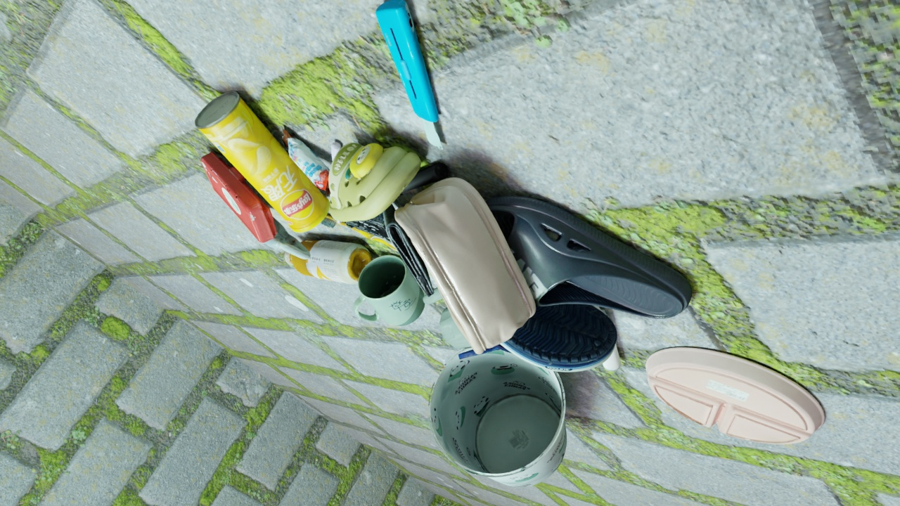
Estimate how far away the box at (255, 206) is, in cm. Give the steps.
Edge pixels: (208, 153), (305, 259)
Physical size across the line of sight ≈ 22.7 cm
Size in pixels = √((305 − 208)² + (259 − 153)²) = 144 px
Focal length ≈ 650 px
Distance from the camera = focal length × physical size / size in pixels = 650 × 22.7 / 144 = 102.5 cm
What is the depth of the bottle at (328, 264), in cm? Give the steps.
Edge pixels: (285, 252), (365, 265)
Physical size across the line of sight ≈ 14.0 cm
Size in pixels = √((365 − 285)² + (265 − 252)²) = 81 px
Distance from the camera = focal length × physical size / size in pixels = 650 × 14.0 / 81 = 112.3 cm
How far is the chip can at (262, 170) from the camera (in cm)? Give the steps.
Edge pixels: (209, 102), (316, 226)
Physical size across the line of sight ≈ 22.8 cm
Size in pixels = √((316 − 209)² + (226 − 102)²) = 164 px
Distance from the camera = focal length × physical size / size in pixels = 650 × 22.8 / 164 = 90.4 cm
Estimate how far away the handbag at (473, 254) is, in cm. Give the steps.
Edge pixels: (426, 187), (512, 337)
Physical size across the line of sight ≈ 21.4 cm
Size in pixels = √((512 − 426)² + (337 − 187)²) = 173 px
Distance from the camera = focal length × physical size / size in pixels = 650 × 21.4 / 173 = 80.4 cm
